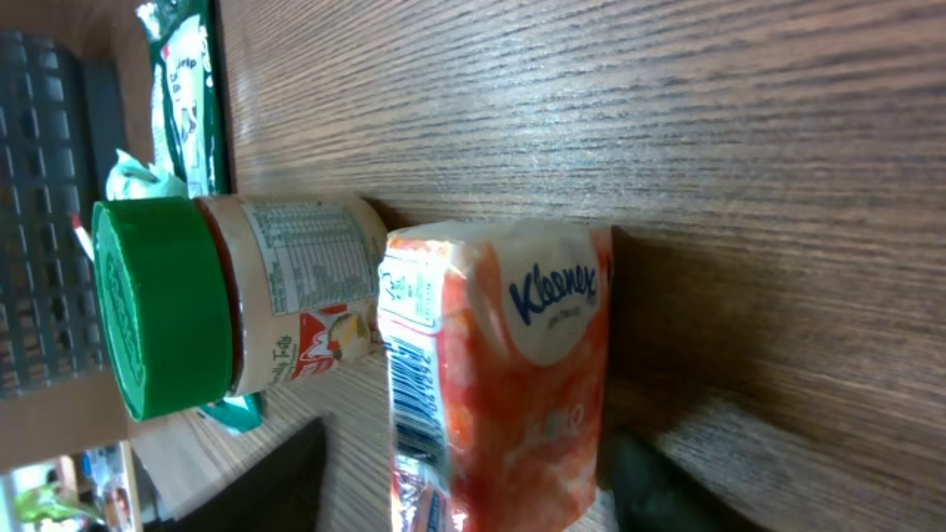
In image coordinates, the round green lid lies on the following side of the gripper: left.
Compared with the jaws, the jar is further to the left in the image.
